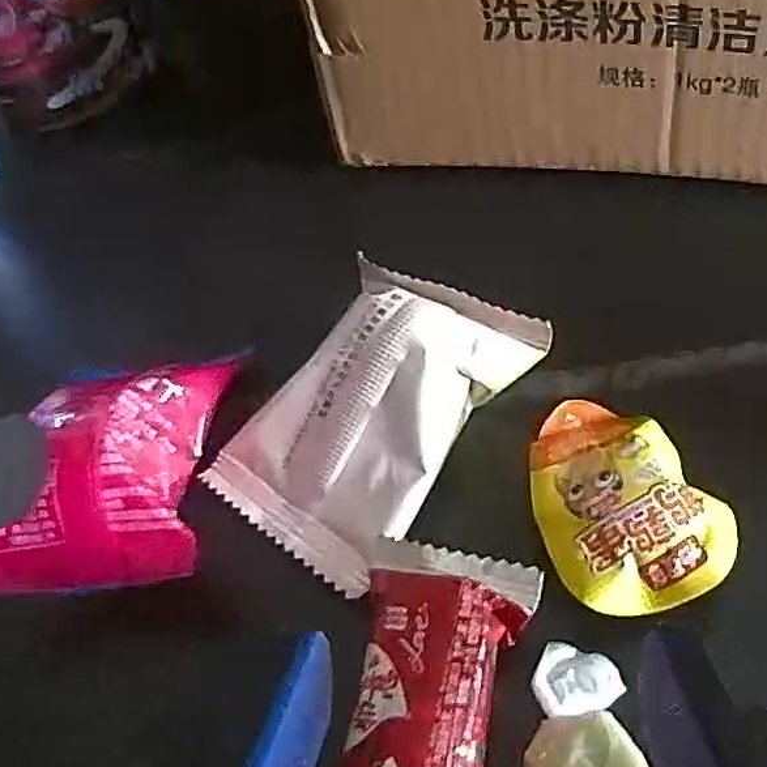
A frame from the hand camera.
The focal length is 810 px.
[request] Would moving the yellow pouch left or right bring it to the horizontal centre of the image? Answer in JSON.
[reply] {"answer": "left"}
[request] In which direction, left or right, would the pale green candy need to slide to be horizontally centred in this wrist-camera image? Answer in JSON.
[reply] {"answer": "left"}
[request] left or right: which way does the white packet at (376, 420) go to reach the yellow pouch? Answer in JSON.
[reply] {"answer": "right"}
